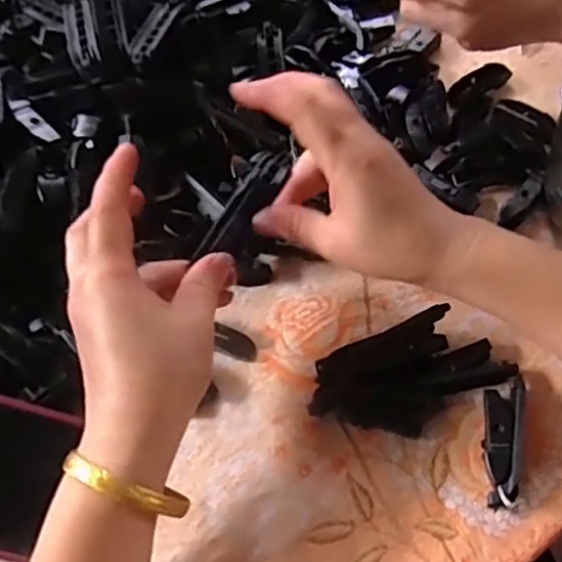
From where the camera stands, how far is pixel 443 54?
1.541 ft

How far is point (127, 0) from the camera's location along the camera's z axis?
42.4 cm

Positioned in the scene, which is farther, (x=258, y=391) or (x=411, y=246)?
(x=258, y=391)

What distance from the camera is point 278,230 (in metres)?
0.342

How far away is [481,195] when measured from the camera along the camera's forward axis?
1.322 feet

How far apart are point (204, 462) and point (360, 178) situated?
0.596ft

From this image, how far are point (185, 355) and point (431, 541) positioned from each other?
16.0cm

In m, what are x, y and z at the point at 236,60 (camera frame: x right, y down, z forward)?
(-0.026, -0.151, 0.438)

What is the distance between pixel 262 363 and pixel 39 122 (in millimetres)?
200

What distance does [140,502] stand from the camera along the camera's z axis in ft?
0.889

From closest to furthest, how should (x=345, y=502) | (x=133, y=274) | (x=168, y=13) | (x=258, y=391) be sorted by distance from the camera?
(x=133, y=274)
(x=345, y=502)
(x=258, y=391)
(x=168, y=13)

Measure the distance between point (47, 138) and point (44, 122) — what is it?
0.038 ft

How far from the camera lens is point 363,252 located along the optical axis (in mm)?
311

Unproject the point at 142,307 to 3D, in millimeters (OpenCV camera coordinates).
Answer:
(-59, 13, 286)

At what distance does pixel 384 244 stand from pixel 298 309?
0.320ft

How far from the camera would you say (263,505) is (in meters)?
0.331

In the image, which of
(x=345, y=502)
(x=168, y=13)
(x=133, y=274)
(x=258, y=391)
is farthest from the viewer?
(x=168, y=13)

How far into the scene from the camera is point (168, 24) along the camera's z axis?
0.420 m

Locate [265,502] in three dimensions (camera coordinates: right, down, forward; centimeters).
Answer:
(-0.6, 12.2, 33.1)

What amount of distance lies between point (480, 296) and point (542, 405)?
0.079 metres

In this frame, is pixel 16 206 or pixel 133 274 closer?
pixel 133 274

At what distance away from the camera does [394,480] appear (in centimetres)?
32.1

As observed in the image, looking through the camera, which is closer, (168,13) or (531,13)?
(531,13)
